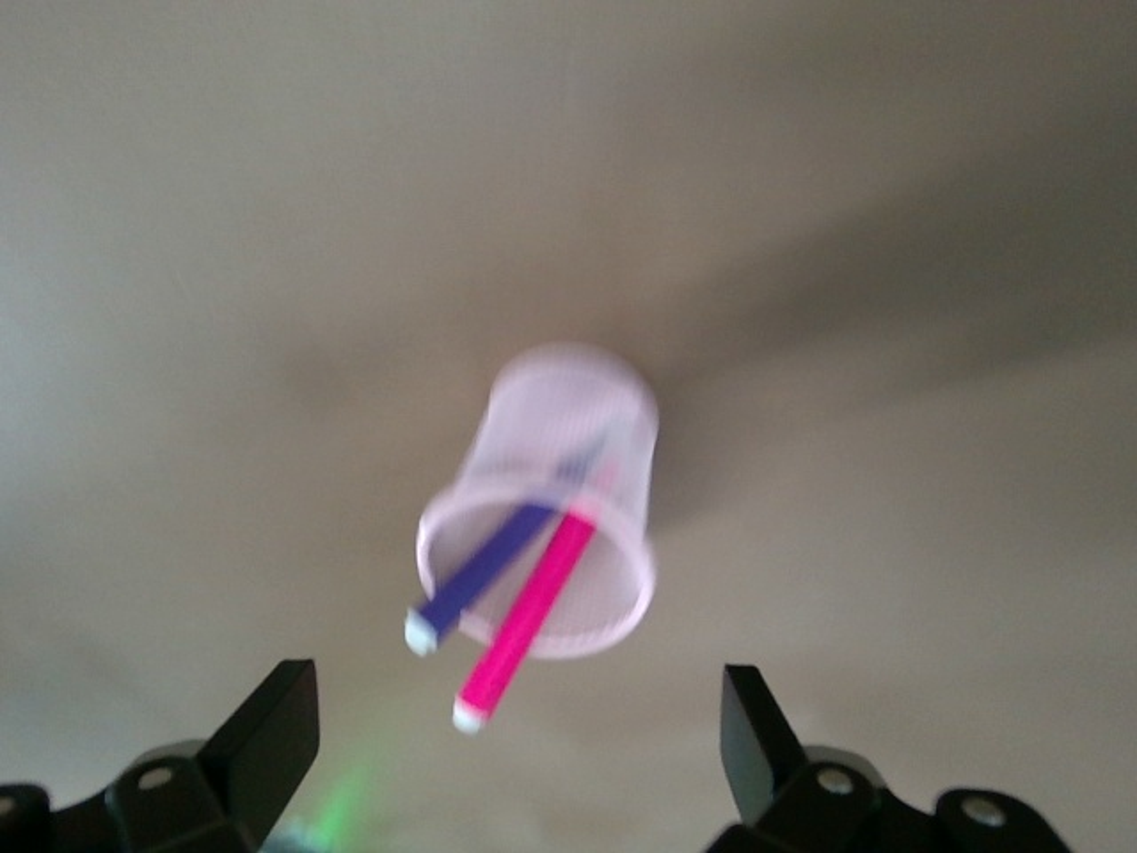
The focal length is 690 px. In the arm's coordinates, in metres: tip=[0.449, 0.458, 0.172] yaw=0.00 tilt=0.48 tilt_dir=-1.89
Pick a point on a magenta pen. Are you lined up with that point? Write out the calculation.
Magenta pen: pixel (530, 613)
Going straight down, the gripper lands at: (606, 354)
Gap right in the image ≈ -0.020 m
Gap up in the image ≈ -0.075 m
Image right, in the arm's axes = (cos(yaw), sin(yaw)) = (cos(0.00), sin(0.00)) = (1.000, 0.000)
Image up, in the arm's axes = (-sin(yaw), cos(yaw)) = (0.000, 1.000)
Move = gap right × image right + gap up × image up = -0.020 × (1.000, 0.000) + (-0.075) × (0.000, 1.000) = (-0.020, -0.075) m
New position = tip + move = (0.449, 0.458) + (-0.020, -0.075) = (0.429, 0.383) m
Distance to move = √((-0.020)² + (-0.075)²) = 0.078 m
Lined up (within 0.02 m)? 0.078 ≥ 0.02, so no
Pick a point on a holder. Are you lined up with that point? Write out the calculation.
Holder: pixel (572, 414)
Going straight down, the gripper lands at: (606, 354)
Gap right in the image ≈ -0.011 m
Gap up in the image ≈ -0.016 m
Image right, in the arm's axes = (cos(yaw), sin(yaw)) = (cos(0.00), sin(0.00)) = (1.000, 0.000)
Image up, in the arm's axes = (-sin(yaw), cos(yaw)) = (0.000, 1.000)
Move = gap right × image right + gap up × image up = -0.011 × (1.000, 0.000) + (-0.016) × (0.000, 1.000) = (-0.011, -0.016) m
New position = tip + move = (0.449, 0.458) + (-0.011, -0.016) = (0.438, 0.442) m
Distance to move = √((-0.011)² + (-0.016)²) = 0.019 m
Lined up (within 0.02 m)? 0.019 < 0.02, so yes
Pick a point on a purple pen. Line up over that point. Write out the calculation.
Purple pen: pixel (484, 573)
Going straight down, the gripper lands at: (606, 354)
Gap right in the image ≈ -0.039 m
Gap up in the image ≈ -0.057 m
Image right, in the arm's axes = (cos(yaw), sin(yaw)) = (cos(0.00), sin(0.00)) = (1.000, 0.000)
Image up, in the arm's axes = (-sin(yaw), cos(yaw)) = (0.000, 1.000)
Move = gap right × image right + gap up × image up = -0.039 × (1.000, 0.000) + (-0.057) × (0.000, 1.000) = (-0.039, -0.057) m
New position = tip + move = (0.449, 0.458) + (-0.039, -0.057) = (0.410, 0.401) m
Distance to move = √((-0.039)² + (-0.057)²) = 0.069 m
Lined up before moving (within 0.02 m)? 0.069 ≥ 0.02, so no
